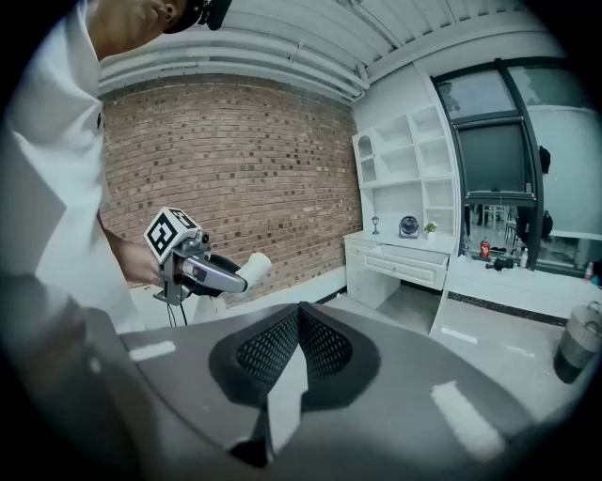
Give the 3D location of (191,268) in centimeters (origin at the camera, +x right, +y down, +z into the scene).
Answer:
(-17.2, 4.9, 18.9)

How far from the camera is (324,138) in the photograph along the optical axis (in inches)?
55.25

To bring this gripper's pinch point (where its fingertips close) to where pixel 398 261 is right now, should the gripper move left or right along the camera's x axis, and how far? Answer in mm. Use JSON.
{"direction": "right", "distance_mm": 636}

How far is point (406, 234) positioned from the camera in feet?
3.570

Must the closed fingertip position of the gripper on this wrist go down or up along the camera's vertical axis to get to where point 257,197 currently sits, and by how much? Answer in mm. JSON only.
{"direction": "up", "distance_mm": 385}

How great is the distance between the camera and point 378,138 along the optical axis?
4.116 feet

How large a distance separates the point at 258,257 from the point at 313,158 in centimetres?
143.4

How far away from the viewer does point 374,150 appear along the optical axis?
1268 millimetres

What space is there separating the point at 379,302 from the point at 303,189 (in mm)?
1441

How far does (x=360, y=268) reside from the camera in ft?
4.522

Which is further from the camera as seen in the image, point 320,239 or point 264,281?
point 320,239

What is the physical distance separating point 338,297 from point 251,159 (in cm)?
173.5

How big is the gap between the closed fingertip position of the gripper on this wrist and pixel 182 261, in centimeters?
19.8

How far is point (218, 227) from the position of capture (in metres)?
1.010

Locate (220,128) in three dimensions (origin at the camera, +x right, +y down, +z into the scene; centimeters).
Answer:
(-65.1, -89.4, 89.9)

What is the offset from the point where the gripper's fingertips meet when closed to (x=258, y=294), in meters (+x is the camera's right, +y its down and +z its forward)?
(-0.379, 0.473, 1.115)

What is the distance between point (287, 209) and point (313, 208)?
0.294 m

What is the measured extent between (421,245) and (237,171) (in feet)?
5.006

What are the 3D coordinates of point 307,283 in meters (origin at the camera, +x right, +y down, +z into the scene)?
(0.071, 0.483, 1.447)

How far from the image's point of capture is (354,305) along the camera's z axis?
1.432m

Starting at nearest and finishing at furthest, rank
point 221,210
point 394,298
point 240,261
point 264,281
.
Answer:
point 221,210, point 240,261, point 264,281, point 394,298

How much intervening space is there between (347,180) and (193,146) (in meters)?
1.613

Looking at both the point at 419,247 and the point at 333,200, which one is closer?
the point at 419,247

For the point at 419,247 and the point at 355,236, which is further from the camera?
the point at 355,236

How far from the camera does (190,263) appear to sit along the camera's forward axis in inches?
7.43

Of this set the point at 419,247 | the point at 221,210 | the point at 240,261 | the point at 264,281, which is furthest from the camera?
the point at 264,281

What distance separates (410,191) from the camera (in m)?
1.290
